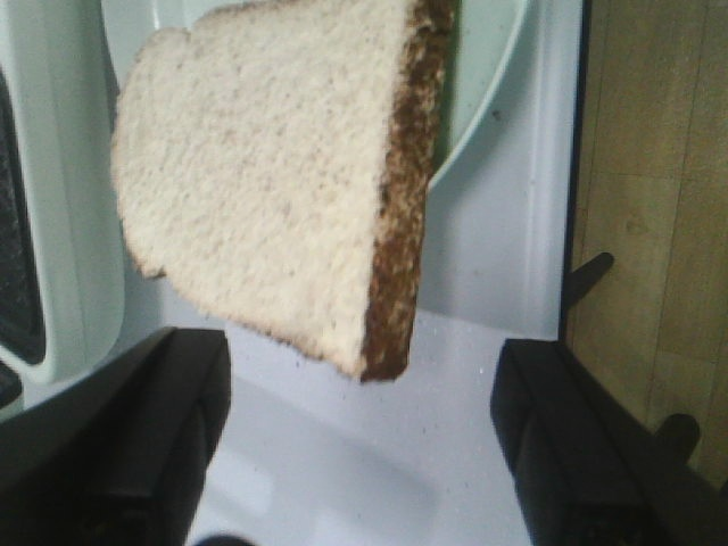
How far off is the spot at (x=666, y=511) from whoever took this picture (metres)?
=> 0.069
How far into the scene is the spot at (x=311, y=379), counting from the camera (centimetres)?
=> 23.0
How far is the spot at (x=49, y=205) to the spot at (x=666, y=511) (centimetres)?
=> 23.4
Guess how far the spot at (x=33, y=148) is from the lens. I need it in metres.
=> 0.220
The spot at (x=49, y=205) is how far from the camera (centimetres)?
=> 22.8
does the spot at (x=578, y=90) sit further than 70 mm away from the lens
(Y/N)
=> Y
